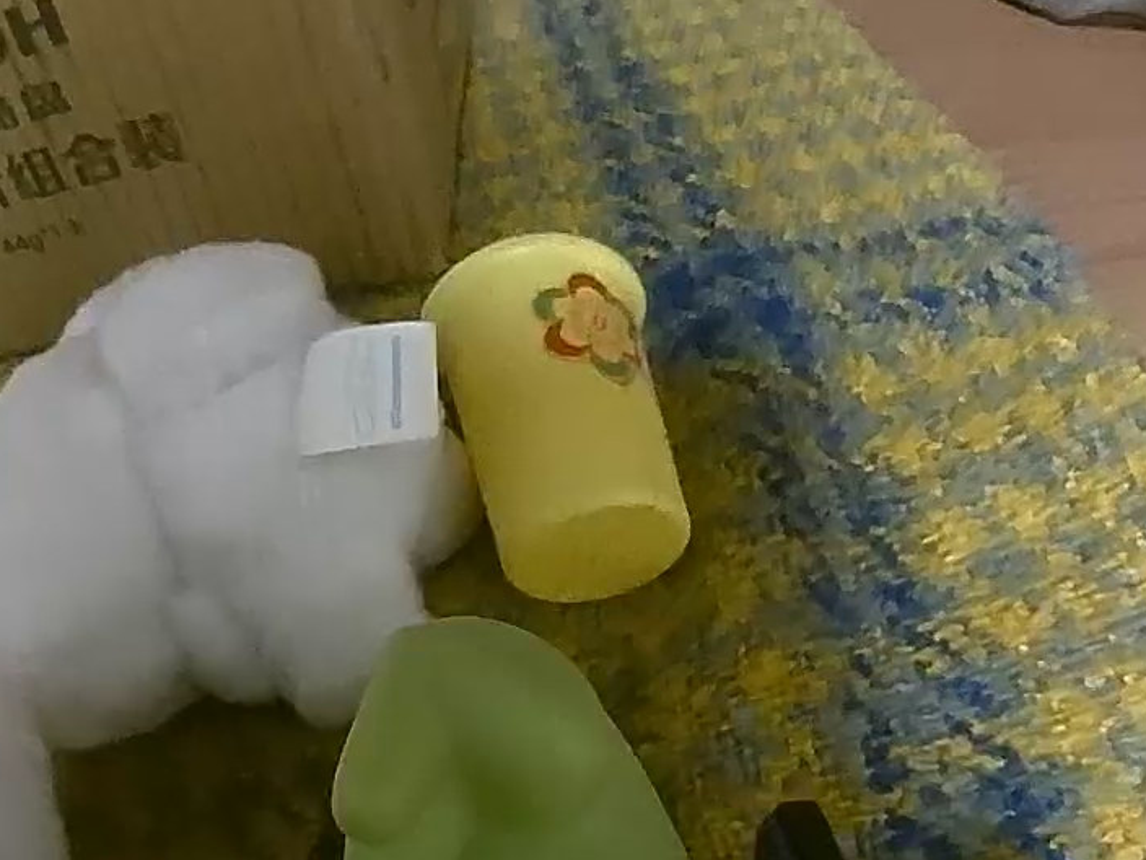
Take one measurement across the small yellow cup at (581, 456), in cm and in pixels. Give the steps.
True size ~ 6.4 cm
Edges: (514, 238), (623, 591)
Apparent size = sqrt((623 - 514)**2 + (591 - 238)**2) = 369 px
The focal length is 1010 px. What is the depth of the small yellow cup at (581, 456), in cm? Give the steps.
Depth = focal length * true size / apparent size = 1010 * 6.4 / 369 = 17.5 cm
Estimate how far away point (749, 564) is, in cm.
17.0
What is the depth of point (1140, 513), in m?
0.165
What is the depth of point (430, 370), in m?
0.130
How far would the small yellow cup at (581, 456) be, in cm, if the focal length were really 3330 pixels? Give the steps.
Depth = focal length * true size / apparent size = 3330 * 6.4 / 369 = 57.8 cm
